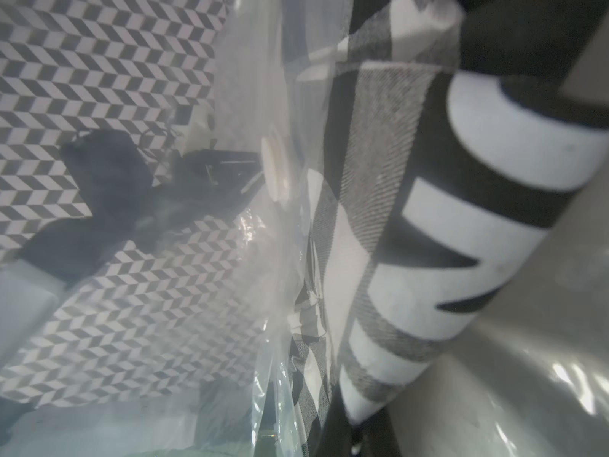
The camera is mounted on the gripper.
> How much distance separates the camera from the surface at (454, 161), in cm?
5.1 cm
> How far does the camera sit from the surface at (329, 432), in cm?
6.3 cm
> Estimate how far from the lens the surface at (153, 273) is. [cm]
54.1 cm
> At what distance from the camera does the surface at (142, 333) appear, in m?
0.549 m
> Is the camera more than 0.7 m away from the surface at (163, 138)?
no
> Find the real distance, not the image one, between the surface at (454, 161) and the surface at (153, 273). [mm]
600 mm
